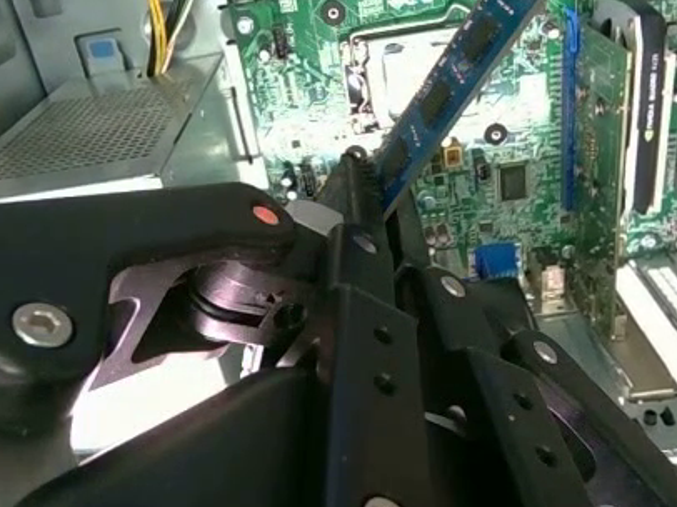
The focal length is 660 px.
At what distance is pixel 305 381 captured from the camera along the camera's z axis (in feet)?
0.29

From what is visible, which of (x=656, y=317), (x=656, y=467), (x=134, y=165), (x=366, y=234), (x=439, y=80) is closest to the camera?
(x=656, y=467)

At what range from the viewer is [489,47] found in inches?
5.55

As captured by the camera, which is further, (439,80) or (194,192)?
(439,80)

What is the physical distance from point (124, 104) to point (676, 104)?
0.889ft

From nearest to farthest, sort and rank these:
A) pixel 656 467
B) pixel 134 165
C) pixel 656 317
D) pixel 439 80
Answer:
pixel 656 467
pixel 439 80
pixel 134 165
pixel 656 317

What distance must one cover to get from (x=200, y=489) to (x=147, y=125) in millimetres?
209

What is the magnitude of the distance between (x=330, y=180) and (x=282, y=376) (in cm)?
7.9

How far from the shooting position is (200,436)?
0.07m

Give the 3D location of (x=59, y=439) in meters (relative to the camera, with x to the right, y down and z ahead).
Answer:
(-0.031, 0.021, 0.072)

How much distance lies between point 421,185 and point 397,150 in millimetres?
209

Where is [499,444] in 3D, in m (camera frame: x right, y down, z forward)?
(0.020, 0.024, 0.085)

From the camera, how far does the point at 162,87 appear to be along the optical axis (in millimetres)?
299

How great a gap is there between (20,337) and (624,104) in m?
0.26

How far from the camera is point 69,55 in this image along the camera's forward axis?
0.34 meters

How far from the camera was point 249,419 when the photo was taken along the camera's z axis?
3.07 inches

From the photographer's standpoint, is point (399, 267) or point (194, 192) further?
point (399, 267)

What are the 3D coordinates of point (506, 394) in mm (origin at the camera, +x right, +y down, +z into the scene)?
(24, 20, 95)

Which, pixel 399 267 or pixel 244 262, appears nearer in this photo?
pixel 244 262

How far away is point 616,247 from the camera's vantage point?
0.30 metres

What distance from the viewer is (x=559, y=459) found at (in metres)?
0.09

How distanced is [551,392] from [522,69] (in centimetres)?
25.5

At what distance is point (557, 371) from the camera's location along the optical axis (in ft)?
0.38
